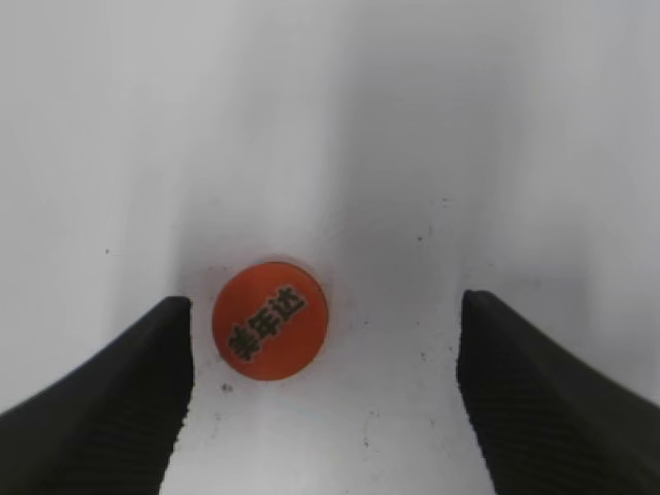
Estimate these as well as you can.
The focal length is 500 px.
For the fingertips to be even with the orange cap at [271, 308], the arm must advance 1.7cm.
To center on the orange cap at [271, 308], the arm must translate left.
